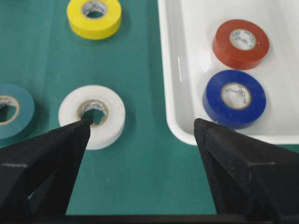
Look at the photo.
lens-to-white roll located at (x=92, y=116) distance: 36 centimeters
the surface at (x=242, y=74) ↔ the white roll located at (x=92, y=116) distance: 19 centimeters
sensor-to-surface at (x=67, y=96) distance: 35 centimeters
the surface at (x=67, y=96) ↔ the surface at (x=286, y=26) distance: 33 centimeters
camera-to-surface at (x=242, y=74) distance: 38 centimeters
